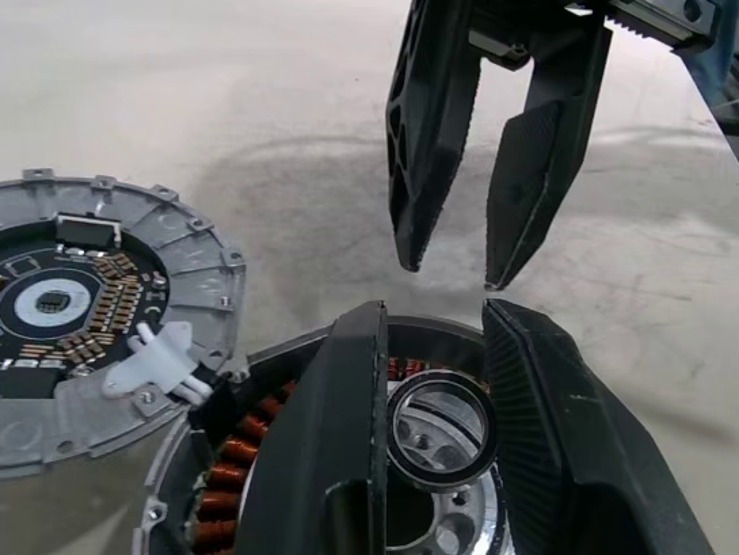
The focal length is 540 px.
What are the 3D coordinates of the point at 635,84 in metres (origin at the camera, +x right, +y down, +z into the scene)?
(0.175, -0.127, 0.341)

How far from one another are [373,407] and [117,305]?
82 mm

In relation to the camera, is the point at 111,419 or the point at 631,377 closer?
the point at 111,419

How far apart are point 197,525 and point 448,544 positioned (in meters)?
0.047

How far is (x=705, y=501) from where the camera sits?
12.5cm

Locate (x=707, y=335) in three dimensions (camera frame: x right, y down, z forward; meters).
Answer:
(0.110, 0.019, 0.168)

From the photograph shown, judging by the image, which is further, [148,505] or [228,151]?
[228,151]

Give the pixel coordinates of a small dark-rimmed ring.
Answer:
(442, 425)

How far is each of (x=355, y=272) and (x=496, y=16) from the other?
0.306 feet

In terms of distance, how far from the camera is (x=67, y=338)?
0.116m

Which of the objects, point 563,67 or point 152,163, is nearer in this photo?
point 563,67

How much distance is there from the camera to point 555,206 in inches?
4.95

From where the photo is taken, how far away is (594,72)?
0.128m

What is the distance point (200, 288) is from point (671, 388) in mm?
134

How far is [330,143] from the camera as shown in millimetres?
268

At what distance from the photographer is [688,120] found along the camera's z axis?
11.84 inches

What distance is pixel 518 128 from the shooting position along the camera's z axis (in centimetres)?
14.6

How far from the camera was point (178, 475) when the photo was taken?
0.101 metres
